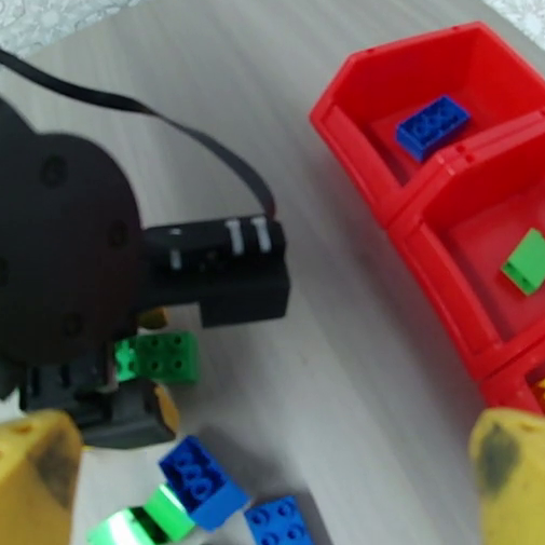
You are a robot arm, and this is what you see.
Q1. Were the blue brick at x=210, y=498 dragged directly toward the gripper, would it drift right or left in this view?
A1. right

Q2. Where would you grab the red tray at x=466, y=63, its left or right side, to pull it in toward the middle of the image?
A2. left

